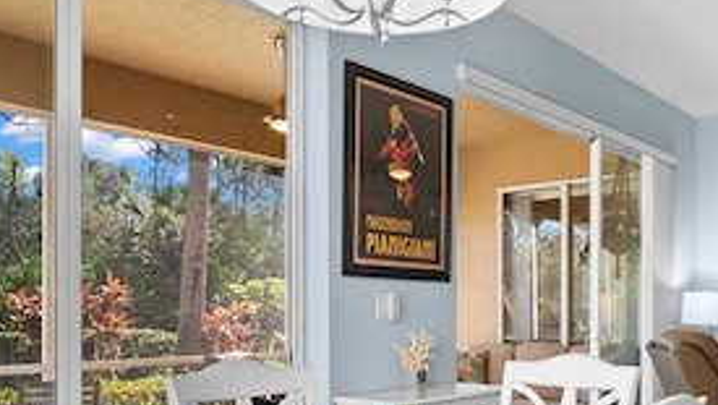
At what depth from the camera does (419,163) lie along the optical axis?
344cm

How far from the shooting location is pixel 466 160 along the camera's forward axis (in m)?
7.58

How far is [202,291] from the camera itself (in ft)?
9.17

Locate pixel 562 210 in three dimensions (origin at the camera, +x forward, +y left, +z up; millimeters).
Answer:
(6828, -1927, -73)

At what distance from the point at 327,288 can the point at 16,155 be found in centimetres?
115

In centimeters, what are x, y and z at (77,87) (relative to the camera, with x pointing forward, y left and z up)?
(244, 81, 32)

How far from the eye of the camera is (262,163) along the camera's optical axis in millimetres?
3060

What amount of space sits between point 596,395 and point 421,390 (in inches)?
29.1

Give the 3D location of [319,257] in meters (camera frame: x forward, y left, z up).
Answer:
(3.01, 0.14, -0.23)

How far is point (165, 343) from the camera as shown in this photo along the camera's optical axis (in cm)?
269

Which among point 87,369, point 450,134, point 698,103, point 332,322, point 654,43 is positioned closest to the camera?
point 87,369

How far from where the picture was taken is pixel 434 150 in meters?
3.52

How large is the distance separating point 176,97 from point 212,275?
0.67 m

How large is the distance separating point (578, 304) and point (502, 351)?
87cm

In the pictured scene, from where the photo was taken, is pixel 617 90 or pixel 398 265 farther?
pixel 617 90

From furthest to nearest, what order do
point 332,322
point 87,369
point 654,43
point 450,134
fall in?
point 654,43, point 450,134, point 332,322, point 87,369

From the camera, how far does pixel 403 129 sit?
3374 mm

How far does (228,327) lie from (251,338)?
12 centimetres

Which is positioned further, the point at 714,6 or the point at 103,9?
the point at 714,6

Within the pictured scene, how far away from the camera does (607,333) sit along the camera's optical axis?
214 inches

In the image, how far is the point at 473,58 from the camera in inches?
150

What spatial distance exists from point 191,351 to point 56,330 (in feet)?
1.79

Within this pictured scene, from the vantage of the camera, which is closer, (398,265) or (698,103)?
(398,265)
